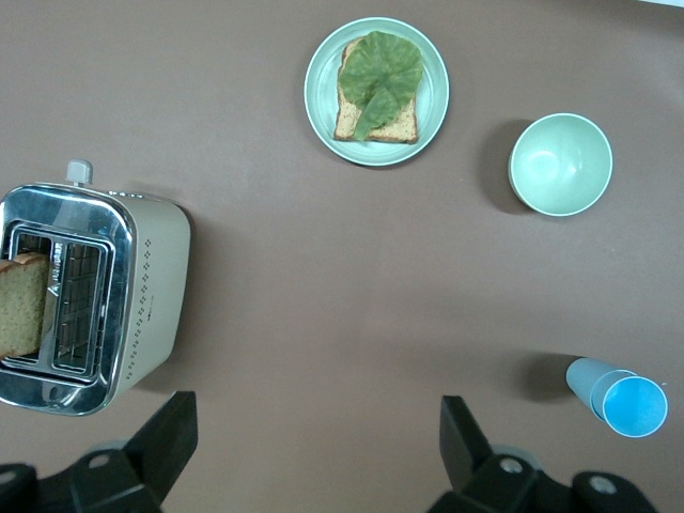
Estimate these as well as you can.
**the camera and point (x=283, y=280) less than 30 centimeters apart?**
No

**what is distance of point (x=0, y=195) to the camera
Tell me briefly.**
In this image, the depth of point (x=0, y=195) is roughly 60.8 centimeters.

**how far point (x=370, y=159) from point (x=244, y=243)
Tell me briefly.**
The Euclidean distance from point (x=370, y=159) to point (x=244, y=243) measures 22.0 centimeters.

